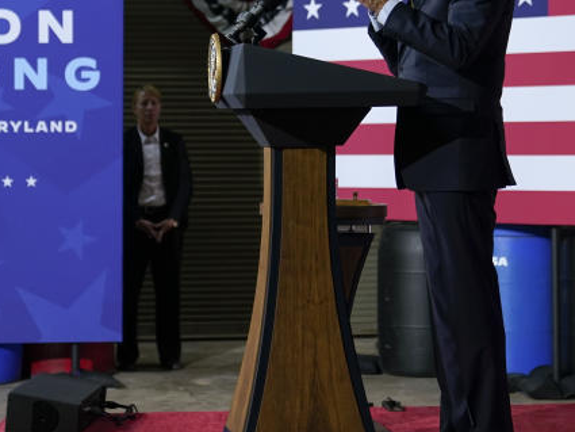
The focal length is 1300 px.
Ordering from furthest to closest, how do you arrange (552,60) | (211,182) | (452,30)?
(211,182) > (552,60) > (452,30)

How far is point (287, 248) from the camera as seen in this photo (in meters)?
3.16

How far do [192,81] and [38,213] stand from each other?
2.22 metres

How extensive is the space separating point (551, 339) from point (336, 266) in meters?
3.82

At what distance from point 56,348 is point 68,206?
0.79 m

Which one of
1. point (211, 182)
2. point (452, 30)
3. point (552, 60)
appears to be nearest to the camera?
point (452, 30)

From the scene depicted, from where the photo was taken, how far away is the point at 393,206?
265 inches

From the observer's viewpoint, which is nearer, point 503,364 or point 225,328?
point 503,364

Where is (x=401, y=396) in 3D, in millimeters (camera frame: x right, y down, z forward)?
(549, 868, 6361)

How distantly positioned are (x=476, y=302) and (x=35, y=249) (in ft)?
12.3

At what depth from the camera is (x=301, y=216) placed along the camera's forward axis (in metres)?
3.15

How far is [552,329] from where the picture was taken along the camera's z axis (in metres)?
6.65

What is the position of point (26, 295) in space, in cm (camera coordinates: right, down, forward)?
(-132, 40, 660)

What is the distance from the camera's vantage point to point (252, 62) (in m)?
3.01

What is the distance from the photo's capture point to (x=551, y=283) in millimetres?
6687

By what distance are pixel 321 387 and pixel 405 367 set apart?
3.89m

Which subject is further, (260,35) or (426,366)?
(426,366)

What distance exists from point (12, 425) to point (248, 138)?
16.2ft

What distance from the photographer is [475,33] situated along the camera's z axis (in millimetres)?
3145

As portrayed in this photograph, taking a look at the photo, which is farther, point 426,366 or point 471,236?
point 426,366

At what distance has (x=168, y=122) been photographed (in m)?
8.52

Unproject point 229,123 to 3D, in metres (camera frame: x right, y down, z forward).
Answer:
(-0.38, -0.61, 8.59)

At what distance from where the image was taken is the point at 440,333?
10.8 feet
